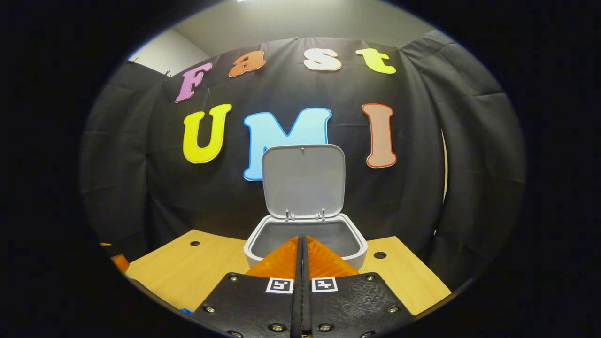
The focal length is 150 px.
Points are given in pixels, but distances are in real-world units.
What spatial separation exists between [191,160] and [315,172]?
23.76 inches

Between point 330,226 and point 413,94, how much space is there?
2.585 ft

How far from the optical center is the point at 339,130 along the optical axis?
0.53m

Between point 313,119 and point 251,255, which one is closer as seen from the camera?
point 251,255

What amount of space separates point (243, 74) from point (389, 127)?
73.4 cm

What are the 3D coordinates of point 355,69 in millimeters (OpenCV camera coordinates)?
(248, -553, 510)

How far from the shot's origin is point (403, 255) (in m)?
0.43

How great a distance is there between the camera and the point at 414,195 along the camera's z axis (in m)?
0.55

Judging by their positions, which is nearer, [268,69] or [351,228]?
[351,228]

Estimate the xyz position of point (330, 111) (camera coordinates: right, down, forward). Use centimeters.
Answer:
(10.9, -26.9, 52.5)

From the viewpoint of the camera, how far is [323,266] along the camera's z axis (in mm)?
88

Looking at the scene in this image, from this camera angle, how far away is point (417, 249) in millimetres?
535

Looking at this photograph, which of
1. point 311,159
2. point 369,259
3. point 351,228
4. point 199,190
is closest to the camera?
point 351,228

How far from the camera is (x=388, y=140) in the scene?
1.739 feet

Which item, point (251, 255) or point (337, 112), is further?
point (337, 112)

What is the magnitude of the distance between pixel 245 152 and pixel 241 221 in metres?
0.35

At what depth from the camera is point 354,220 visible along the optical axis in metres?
0.59

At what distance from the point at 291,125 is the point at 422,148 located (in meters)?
0.60

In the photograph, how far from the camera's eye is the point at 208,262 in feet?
1.35

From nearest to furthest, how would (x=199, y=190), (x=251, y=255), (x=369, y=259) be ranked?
1. (x=251, y=255)
2. (x=369, y=259)
3. (x=199, y=190)

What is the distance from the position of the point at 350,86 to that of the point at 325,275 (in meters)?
0.69

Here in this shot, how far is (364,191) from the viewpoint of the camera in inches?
22.51

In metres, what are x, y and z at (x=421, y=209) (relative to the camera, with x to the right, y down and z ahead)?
(0.577, 0.197, 0.534)
